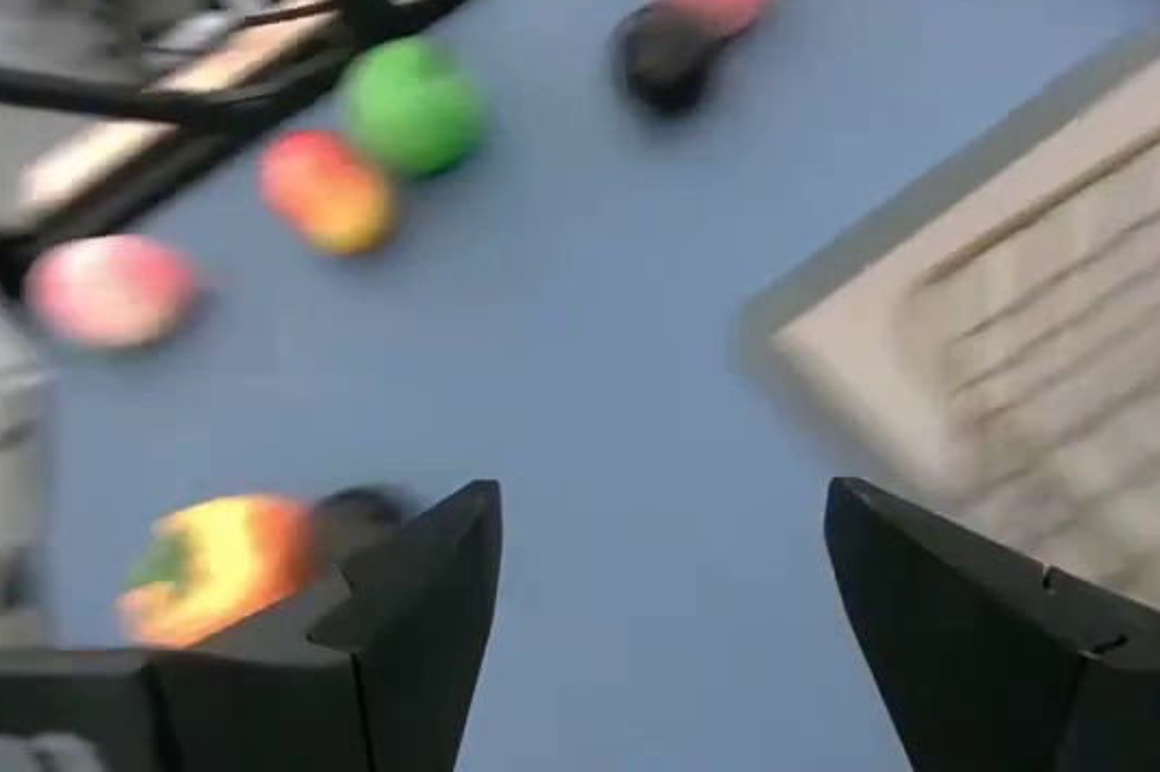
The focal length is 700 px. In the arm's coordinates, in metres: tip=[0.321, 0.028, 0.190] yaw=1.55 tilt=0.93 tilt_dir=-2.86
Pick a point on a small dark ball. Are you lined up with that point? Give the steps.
Small dark ball: at (666, 42)
Going straight down, the gripper lands at: (814, 668)
Offset right in the picture ≈ -0.030 m
Offset up in the picture ≈ 0.335 m
Picture right, in the arm's axes = (cos(yaw), sin(yaw)) = (cos(1.55), sin(1.55)) = (0.021, 1.000)
Picture up, in the arm's axes = (-sin(yaw), cos(yaw)) = (-1.000, 0.021)
Move = offset right · picture right + offset up · picture up = -0.030 · (0.021, 1.000) + 0.335 · (-1.000, 0.021) = (-0.336, -0.023) m
New position = tip + move = (0.321, 0.028) + (-0.336, -0.023) = (-0.015, 0.005) m
Length of the move = √((-0.336)² + (-0.023)²) = 0.337 m
Lined up (within 0.02 m)? 0.337 ≥ 0.02, so no
